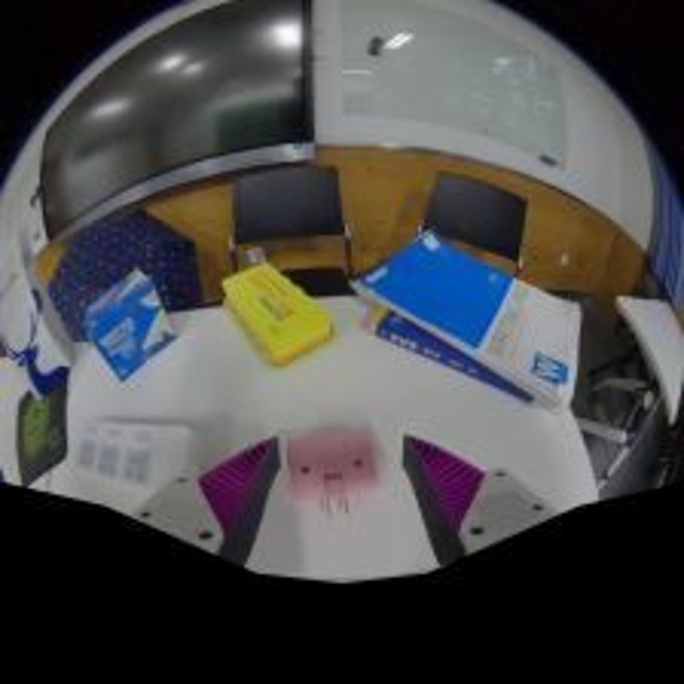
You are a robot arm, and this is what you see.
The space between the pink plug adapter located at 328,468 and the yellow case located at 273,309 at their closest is 10.0 centimeters.
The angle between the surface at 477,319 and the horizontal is 2 degrees.
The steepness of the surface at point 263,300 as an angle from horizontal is 1 degree.
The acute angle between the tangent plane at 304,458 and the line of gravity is 87 degrees.
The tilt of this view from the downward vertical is 45 degrees.
